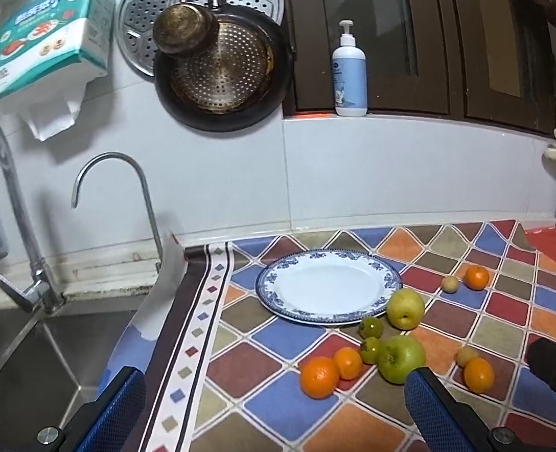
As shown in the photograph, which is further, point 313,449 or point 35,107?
point 35,107

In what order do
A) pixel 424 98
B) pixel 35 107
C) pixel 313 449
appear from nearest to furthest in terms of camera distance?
pixel 313 449
pixel 35 107
pixel 424 98

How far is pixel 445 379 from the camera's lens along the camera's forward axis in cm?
26.5

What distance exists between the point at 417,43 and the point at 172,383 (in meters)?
0.739

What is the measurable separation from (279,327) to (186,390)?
144 millimetres

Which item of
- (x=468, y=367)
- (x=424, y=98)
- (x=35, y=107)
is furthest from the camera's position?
(x=424, y=98)

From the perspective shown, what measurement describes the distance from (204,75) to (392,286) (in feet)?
1.405

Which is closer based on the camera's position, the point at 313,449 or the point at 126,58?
the point at 313,449

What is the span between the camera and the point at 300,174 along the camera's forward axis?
0.556m

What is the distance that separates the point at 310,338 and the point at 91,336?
357mm

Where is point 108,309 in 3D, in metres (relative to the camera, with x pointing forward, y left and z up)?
(0.490, 0.305, -0.138)

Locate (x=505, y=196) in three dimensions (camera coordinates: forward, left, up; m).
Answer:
(0.587, -0.521, 0.092)

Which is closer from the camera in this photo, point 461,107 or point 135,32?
point 135,32

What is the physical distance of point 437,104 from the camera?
0.584m

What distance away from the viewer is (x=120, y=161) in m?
0.522

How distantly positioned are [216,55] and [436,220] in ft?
1.660

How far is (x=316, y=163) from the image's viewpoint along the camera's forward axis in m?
0.551

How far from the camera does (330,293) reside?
1.454ft

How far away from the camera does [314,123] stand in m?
0.527

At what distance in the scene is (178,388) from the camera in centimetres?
29.0

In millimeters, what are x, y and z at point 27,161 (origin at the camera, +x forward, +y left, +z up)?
(497, 518, 162)

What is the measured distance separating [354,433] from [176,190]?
0.479 metres

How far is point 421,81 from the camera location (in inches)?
22.37
